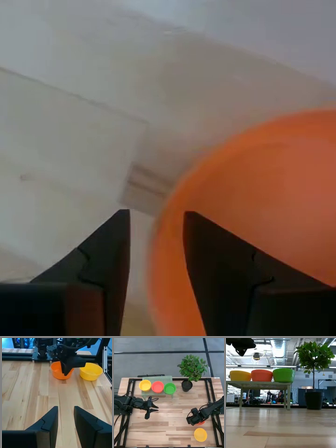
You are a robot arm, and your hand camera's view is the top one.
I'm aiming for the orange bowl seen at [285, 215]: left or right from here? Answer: right
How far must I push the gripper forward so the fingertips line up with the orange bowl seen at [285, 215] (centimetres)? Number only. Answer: 3.4
